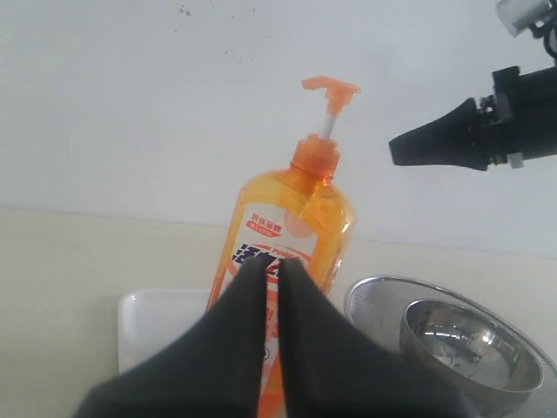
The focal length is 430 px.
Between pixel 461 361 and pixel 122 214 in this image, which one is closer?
pixel 461 361

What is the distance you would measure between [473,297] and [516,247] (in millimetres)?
304

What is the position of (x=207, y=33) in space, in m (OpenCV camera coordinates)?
(-0.086, -0.194, 0.536)

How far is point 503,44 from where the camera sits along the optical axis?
659mm

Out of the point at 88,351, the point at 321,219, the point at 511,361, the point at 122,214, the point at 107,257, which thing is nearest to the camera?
the point at 321,219

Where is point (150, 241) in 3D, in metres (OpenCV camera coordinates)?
(-0.172, 0.072, 0.588)

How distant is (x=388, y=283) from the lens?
52.8 cm

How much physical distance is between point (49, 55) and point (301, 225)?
0.391 metres

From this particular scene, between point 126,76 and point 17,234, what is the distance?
0.762 ft

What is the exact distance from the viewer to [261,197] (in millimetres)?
302

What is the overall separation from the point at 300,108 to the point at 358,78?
94 mm

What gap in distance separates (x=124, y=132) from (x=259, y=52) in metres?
0.206

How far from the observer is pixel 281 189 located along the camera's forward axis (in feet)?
0.993

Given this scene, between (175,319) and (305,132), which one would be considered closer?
(175,319)

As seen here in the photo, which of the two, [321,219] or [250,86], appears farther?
[250,86]

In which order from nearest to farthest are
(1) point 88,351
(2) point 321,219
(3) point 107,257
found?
(2) point 321,219, (1) point 88,351, (3) point 107,257

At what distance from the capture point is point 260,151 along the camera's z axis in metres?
0.633

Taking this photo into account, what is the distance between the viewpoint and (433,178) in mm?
758

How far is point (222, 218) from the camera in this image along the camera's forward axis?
2.191 ft

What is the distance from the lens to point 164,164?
1.966 ft

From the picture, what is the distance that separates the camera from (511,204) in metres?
0.849

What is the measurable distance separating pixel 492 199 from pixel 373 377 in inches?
34.00

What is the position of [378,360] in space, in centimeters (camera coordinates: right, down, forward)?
(1.6, 2.6, 6.6)
